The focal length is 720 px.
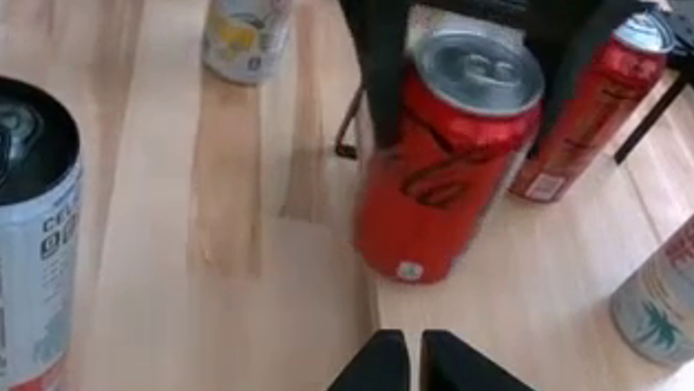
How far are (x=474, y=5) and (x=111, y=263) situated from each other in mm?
436

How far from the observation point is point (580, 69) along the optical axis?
0.30 metres

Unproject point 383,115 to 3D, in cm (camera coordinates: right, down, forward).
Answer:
(1.5, -3.2, 29.3)

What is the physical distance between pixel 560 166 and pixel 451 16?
0.30 meters

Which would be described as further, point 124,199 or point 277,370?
point 124,199

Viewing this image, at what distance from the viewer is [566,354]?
38.0cm

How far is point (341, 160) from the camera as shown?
49.4cm

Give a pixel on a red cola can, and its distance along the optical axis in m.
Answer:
(443, 162), 0.291 m

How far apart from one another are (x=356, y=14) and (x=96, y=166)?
20.7 centimetres

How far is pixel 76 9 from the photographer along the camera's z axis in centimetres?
51.1

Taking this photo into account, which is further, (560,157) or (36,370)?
(560,157)

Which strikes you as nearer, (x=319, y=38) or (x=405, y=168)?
(x=405, y=168)

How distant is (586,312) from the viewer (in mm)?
407

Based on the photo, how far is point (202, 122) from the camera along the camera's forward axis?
18.74 inches

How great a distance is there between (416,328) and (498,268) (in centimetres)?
7.3

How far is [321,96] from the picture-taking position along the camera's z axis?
534mm

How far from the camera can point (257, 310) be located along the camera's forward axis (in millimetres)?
391

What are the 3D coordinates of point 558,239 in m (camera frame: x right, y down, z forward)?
(0.130, 0.027, 0.439)
